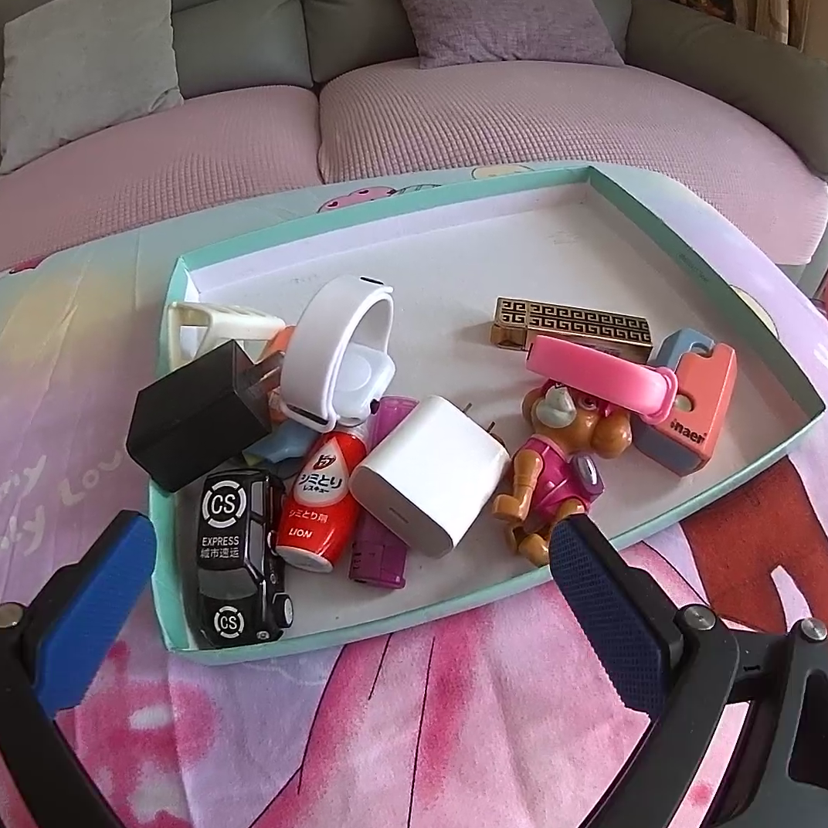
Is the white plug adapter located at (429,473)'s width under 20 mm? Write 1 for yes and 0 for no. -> 0
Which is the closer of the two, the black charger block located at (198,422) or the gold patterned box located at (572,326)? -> Should be the black charger block.
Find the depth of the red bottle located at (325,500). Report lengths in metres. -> The depth is 0.167 m.
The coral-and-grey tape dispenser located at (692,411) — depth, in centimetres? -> I'd say 16.0 cm.
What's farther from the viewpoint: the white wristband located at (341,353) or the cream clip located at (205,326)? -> I'd go with the cream clip.
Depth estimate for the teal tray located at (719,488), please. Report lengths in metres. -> I'd say 0.138 m.
